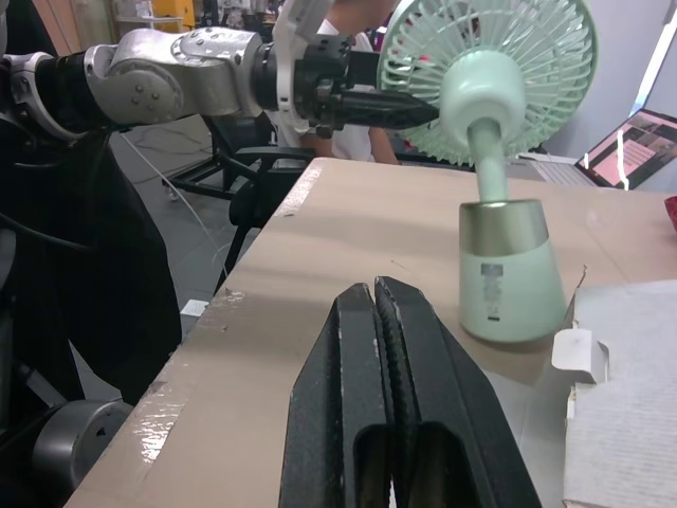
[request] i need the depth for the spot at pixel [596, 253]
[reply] 52.4 cm, roughly.
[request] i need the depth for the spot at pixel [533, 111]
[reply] 31.3 cm, roughly.
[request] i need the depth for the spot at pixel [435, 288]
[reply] 42.1 cm, roughly.
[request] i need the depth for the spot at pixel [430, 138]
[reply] 33.5 cm, roughly.
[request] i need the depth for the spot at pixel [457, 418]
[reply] 6.0 cm, roughly.
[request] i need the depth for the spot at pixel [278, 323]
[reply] 36.3 cm, roughly.
